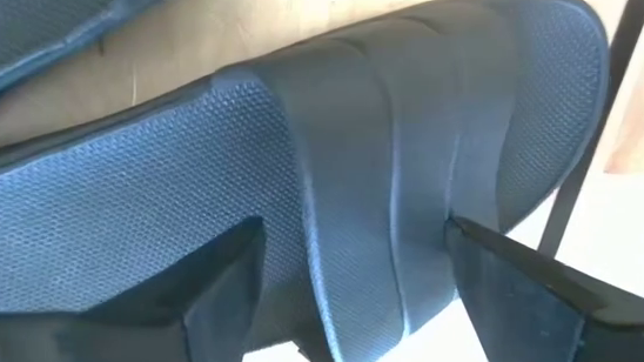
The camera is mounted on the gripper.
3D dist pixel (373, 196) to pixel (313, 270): 1.0 in
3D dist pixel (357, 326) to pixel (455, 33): 3.4 in
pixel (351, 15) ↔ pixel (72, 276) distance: 4.8 in
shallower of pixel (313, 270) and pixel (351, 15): Pixel (313, 270)
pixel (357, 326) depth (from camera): 4.3 in
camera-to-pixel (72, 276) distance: 4.9 in
